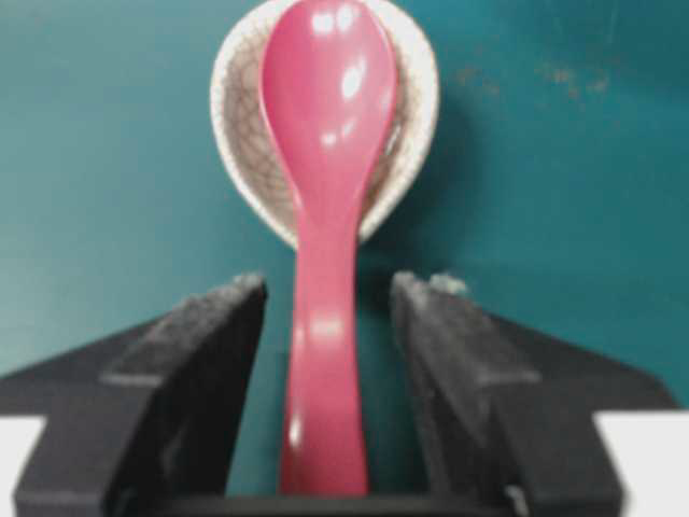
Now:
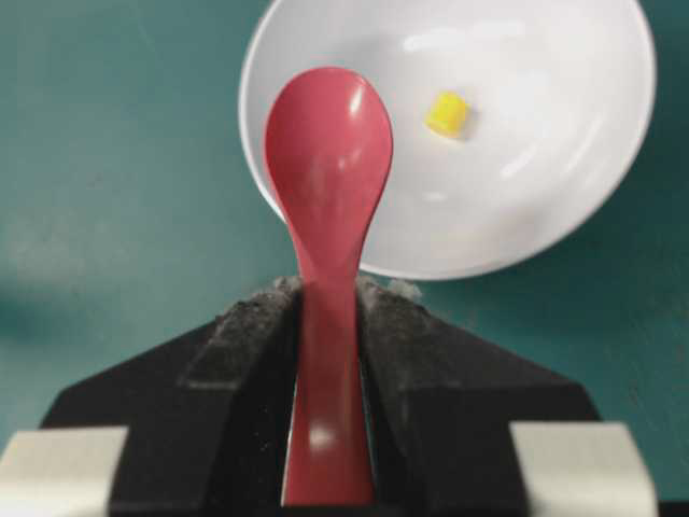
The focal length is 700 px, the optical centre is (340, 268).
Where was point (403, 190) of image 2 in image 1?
out of view
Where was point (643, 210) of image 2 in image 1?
out of view
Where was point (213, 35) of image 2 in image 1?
out of view
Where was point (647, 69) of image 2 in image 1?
out of view
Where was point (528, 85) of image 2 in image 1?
out of view
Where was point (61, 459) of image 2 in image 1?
out of view
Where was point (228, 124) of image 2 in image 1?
out of view
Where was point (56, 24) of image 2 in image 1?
out of view
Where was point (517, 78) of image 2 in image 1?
out of view
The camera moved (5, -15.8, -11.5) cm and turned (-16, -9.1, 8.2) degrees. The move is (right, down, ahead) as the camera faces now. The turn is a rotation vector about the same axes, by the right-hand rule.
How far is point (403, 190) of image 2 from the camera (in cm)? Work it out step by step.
Match in image 1: out of view, so can't triangulate
Depth by eye ~ 30.6 cm
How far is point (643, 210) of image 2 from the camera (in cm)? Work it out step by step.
Match in image 1: out of view, so can't triangulate
Depth by eye ~ 29.7 cm
